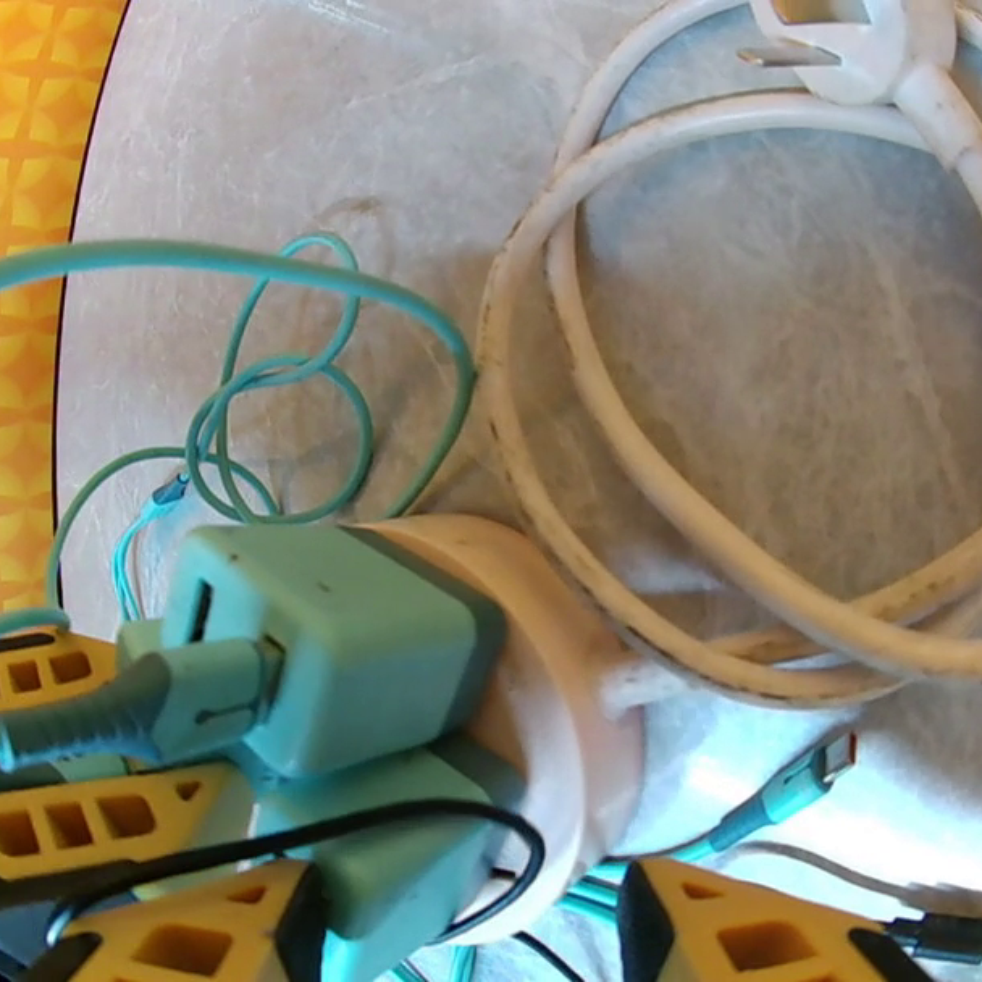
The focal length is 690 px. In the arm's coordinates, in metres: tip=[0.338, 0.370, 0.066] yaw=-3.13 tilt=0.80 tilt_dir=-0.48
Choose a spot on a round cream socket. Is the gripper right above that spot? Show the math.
Round cream socket: pixel (556, 677)
Spot straight below the gripper: (608, 786)
Gap right in the picture ≈ -0.009 m
Gap up in the picture ≈ 0.020 m
Picture right, in the arm's axes = (cos(yaw), sin(yaw)) = (cos(-3.13), sin(-3.13)) = (-1.000, -0.012)
Picture up, in the arm's axes = (-sin(yaw), cos(yaw)) = (0.012, -1.000)
Move = gap right · picture right + gap up · picture up = -0.009 · (-1.000, -0.012) + 0.020 · (0.012, -1.000) = (0.009, -0.020) m
Goal = tip + move = (0.338, 0.370) + (0.009, -0.020) = (0.347, 0.350) m
Length of the move = √(0.009² + (-0.020)²) = 0.022 m
Lined up (within 0.02 m)? 0.022 ≥ 0.02, so no
